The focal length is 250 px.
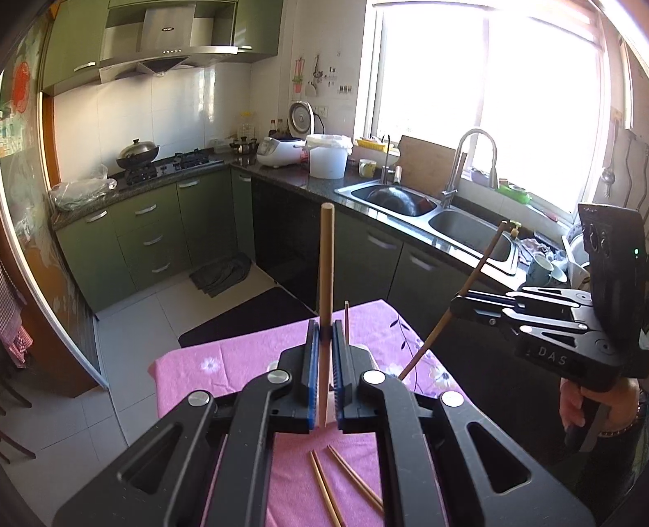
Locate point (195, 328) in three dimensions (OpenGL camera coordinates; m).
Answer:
(-0.787, -0.392, -1.360)

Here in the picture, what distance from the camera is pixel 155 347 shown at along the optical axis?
119.0cm

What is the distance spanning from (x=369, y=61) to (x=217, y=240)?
1.636m

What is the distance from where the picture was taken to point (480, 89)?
877 millimetres

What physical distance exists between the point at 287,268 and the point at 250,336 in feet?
3.258

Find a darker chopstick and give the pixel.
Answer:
(478,269)

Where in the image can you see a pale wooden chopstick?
[327, 253]

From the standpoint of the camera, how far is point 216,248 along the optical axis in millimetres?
1783

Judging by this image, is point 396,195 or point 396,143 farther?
point 396,143

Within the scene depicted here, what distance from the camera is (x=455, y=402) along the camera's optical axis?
0.062m

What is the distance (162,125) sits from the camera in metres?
1.435

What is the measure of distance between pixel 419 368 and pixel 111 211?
1640 mm

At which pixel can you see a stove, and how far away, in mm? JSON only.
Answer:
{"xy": [161, 165], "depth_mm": 1458}

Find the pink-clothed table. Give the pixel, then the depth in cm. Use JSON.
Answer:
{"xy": [244, 358], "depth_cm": 47.9}

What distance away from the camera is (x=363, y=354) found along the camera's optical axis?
9.7 centimetres

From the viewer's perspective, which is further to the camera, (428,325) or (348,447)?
(428,325)

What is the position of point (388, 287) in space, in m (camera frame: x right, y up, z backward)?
(0.256, -0.093, -0.980)

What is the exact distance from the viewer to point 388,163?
1302 mm

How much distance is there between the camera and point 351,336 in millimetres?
553

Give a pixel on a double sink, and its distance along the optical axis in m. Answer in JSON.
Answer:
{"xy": [407, 198], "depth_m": 1.073}

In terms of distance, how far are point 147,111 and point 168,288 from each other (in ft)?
4.516
